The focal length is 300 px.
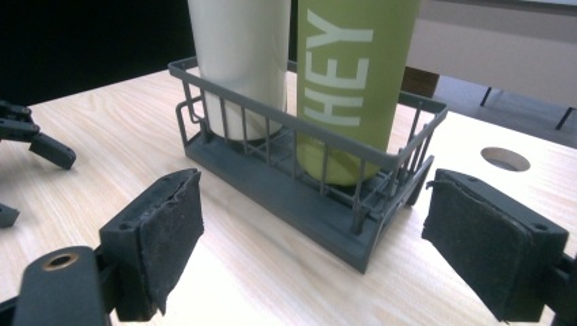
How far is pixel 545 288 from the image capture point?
2.57 inches

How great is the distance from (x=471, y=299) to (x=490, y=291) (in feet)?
0.545

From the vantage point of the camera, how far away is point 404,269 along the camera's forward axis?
8.79 inches

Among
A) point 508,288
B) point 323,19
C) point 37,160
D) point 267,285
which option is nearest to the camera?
point 508,288

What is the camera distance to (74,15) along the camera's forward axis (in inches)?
24.53

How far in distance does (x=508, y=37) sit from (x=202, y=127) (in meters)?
1.559

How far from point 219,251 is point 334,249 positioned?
90mm

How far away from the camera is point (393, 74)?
174mm

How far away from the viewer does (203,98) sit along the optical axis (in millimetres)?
268

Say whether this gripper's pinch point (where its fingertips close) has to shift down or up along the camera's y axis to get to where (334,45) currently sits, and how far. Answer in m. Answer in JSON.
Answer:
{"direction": "up", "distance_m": 0.071}

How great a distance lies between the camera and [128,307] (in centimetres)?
6.8

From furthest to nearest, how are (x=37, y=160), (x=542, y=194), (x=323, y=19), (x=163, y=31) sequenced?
1. (x=163, y=31)
2. (x=37, y=160)
3. (x=542, y=194)
4. (x=323, y=19)

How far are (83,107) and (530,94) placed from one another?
1.727 metres

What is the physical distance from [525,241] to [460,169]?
11.73 inches

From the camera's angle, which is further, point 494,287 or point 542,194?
point 542,194

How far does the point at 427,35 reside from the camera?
1.513m

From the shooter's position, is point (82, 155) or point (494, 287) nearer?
point (494, 287)

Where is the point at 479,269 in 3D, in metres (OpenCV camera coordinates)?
(0.050, 0.028, 0.076)

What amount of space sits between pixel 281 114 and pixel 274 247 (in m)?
0.107

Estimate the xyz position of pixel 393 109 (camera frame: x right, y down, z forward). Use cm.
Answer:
(7.1, -3.6, 19.7)

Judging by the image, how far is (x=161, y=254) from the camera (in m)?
0.073

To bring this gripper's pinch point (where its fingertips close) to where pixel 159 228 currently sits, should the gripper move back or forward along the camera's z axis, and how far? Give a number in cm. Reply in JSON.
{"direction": "back", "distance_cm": 4.1}

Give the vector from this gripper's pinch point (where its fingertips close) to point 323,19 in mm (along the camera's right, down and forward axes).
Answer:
(10, -84, 47)

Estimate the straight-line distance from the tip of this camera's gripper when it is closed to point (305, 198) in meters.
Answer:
0.146

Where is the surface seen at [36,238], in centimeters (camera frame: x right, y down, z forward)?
(-20.9, 6.3, 24.4)

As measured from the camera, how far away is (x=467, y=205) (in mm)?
80

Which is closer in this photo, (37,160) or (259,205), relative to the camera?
(259,205)
